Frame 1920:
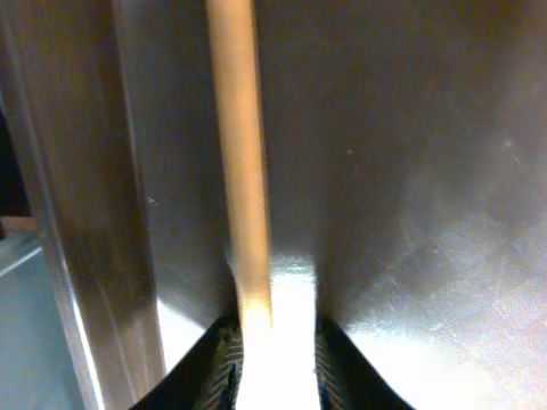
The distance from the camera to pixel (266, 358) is ninety-five millimetres.
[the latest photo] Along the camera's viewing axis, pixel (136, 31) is sixty-five millimetres out.
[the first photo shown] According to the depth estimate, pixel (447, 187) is seventy-eight millimetres from the camera.
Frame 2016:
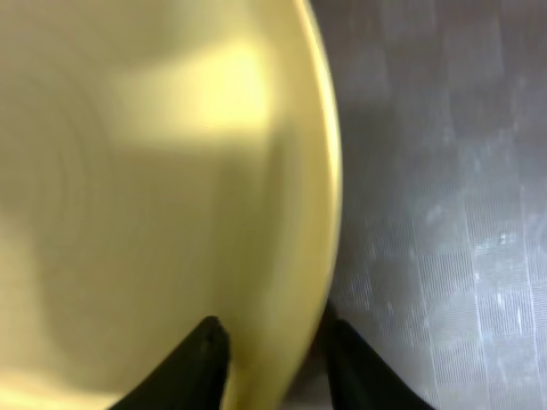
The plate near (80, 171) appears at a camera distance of ninety-six millimetres.
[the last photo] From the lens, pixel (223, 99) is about eighty-nine millimetres away.
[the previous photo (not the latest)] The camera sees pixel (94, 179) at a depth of sixty-nine millimetres.
